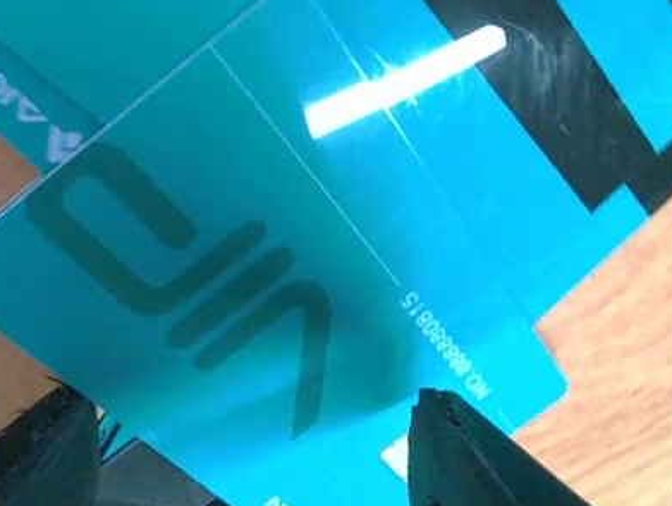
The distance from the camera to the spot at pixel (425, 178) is 9.0 centimeters.
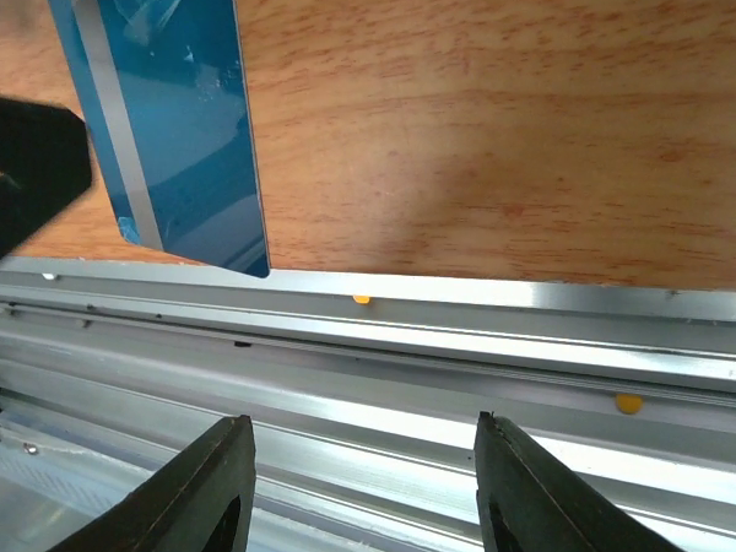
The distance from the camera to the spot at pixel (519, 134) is 8.2 centimeters.
